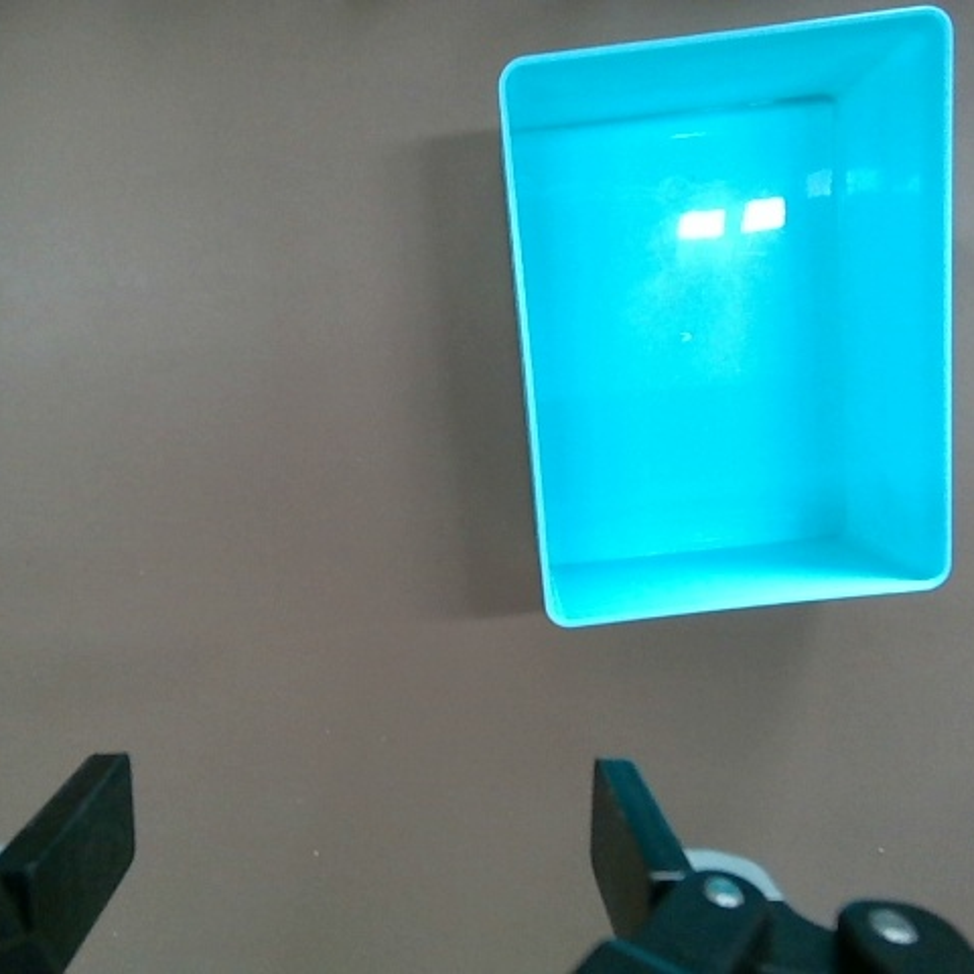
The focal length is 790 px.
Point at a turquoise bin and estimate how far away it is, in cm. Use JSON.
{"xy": [729, 197], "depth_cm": 52.2}
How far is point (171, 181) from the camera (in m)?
0.53
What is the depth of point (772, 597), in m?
0.46
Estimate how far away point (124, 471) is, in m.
0.56
